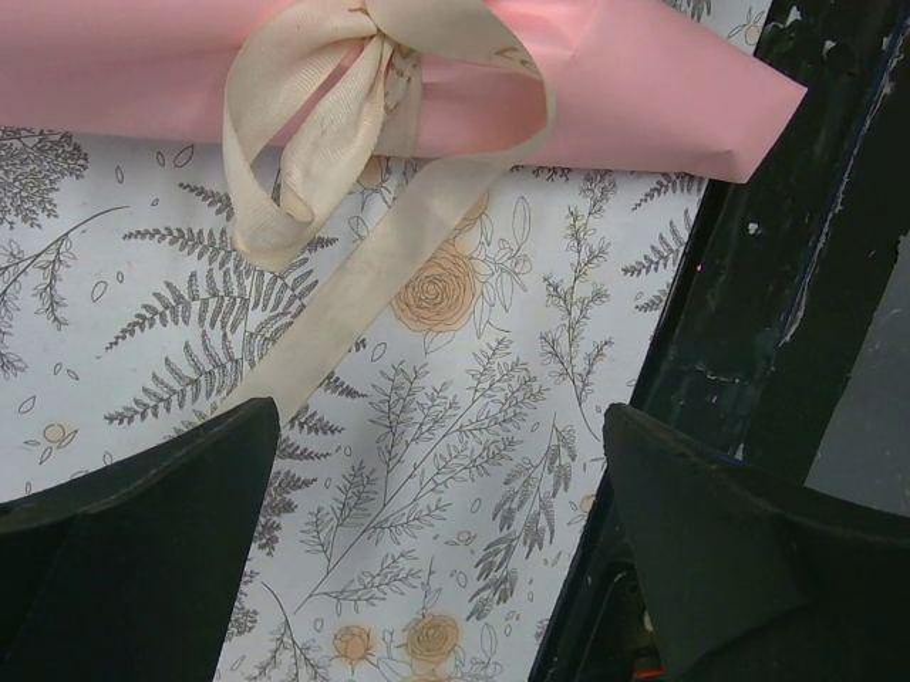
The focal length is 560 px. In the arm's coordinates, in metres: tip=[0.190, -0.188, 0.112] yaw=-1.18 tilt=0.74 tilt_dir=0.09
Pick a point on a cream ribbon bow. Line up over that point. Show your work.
Cream ribbon bow: at (292, 56)
Spot straight below the gripper: (383, 349)
Offset right in the image ≈ -0.034 m
Offset up in the image ≈ 0.090 m
Image right, in the arm's axes = (cos(yaw), sin(yaw)) = (cos(-1.18), sin(-1.18)) = (0.381, -0.925)
Image up, in the arm's axes = (-sin(yaw), cos(yaw)) = (0.925, 0.381)
Move = offset right * image right + offset up * image up = -0.034 * (0.381, -0.925) + 0.090 * (0.925, 0.381) = (0.070, 0.066) m
Target = tip + move = (0.190, -0.188) + (0.070, 0.066) = (0.260, -0.122) m
Length of the move = sqrt(0.070^2 + 0.066^2) = 0.096 m
Lined up already (within 0.02 m)? 0.096 >= 0.02, so no
